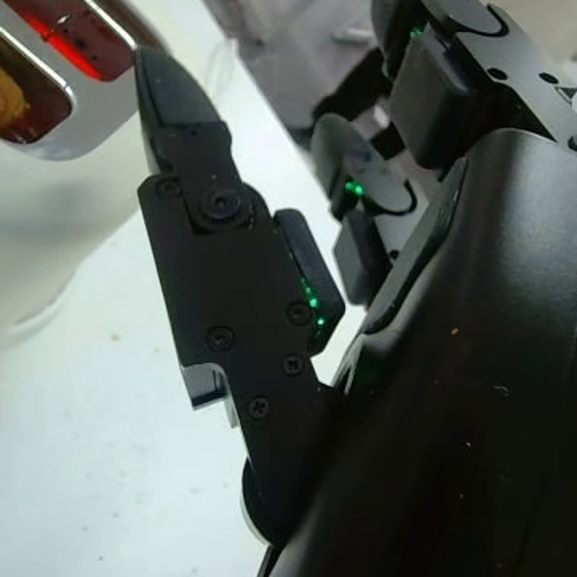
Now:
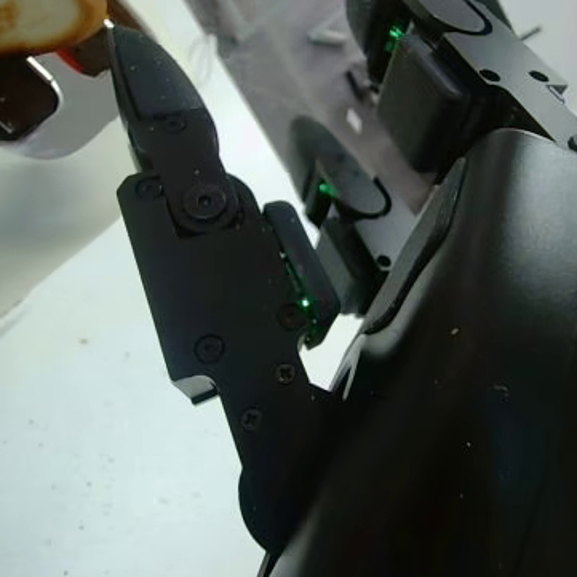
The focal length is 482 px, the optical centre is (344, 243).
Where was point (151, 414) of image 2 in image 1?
[180, 407]
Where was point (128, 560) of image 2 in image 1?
[161, 547]
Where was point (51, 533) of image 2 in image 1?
[87, 519]
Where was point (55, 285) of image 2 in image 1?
[87, 284]
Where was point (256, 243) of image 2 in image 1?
moved
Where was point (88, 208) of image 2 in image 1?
[103, 205]
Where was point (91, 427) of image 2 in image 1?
[124, 419]
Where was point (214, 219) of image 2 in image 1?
moved
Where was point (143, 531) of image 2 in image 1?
[174, 520]
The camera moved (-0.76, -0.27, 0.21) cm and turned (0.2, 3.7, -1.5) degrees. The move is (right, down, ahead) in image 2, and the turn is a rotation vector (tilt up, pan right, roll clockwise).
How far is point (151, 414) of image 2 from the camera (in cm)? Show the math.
Same point in image 1: (180, 407)
Lens distortion: small
Corrected for the turn = (180, 407) rotated by (-0.2, -3.7, 1.5) degrees = (140, 408)
Parallax in x = 140 - 151 = -11 px
Pixels from centre = 140 - 344 = -204 px
Depth = (focal length · move right - pixels from centre · move ahead) / parallax = (482 · (-0.76) - (-204) · 0.21) / (-11) = (-366.32 - (-42.84)) / (-11) = -323.48 / (-11) = 29.4 cm
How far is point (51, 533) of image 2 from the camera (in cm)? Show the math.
Same point in image 1: (87, 519)
Lens distortion: small
Corrected for the turn = (87, 519) rotated by (-0.2, -3.7, 1.5) degrees = (37, 524)
Parallax in x = 37 - 51 = -14 px
Pixels from centre = 37 - 344 = -307 px
Depth = (focal length · move right - pixels from centre · move ahead) / parallax = (482 · (-0.76) - (-307) · 0.21) / (-14) = (-366.32 - (-64.47)) / (-14) = -301.85 / (-14) = 21.6 cm
